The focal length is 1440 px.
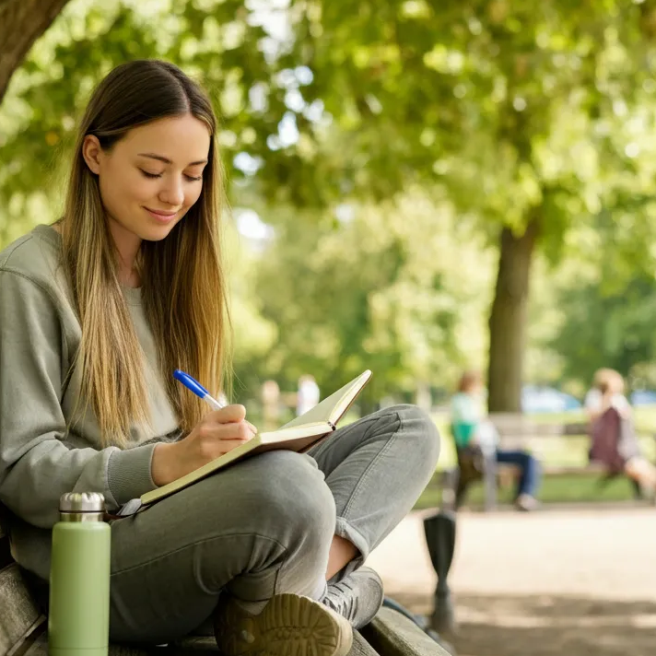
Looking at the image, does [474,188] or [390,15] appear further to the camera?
[474,188]

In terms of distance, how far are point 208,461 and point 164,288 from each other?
802 millimetres

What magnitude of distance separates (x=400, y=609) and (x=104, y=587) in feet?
4.27

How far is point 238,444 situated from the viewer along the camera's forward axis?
2.59 meters

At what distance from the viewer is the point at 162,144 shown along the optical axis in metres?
3.05

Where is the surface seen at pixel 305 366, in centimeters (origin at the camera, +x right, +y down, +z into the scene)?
(-65, 110, 4162)

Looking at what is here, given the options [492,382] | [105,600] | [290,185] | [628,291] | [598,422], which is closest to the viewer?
[105,600]

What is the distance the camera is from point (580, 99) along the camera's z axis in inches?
434

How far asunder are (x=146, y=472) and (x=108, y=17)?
9827 millimetres

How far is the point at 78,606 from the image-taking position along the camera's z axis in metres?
2.47

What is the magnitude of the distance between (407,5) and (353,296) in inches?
1064

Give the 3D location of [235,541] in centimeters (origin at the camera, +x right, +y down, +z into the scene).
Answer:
(-17, 38, 260)

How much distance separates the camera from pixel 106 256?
3088 millimetres

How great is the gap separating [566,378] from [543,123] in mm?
37464

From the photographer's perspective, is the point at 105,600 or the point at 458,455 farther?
the point at 458,455

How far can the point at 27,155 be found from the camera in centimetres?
882

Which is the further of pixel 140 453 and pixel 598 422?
pixel 598 422

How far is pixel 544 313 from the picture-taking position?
51.0 metres

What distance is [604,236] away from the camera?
74.9 feet

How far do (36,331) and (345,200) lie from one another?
9411 mm

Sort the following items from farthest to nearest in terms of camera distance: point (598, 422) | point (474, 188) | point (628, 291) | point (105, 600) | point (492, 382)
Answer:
point (628, 291) → point (492, 382) → point (598, 422) → point (474, 188) → point (105, 600)

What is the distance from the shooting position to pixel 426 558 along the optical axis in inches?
429

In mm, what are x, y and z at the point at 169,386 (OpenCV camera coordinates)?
(-364, 134, 3301)
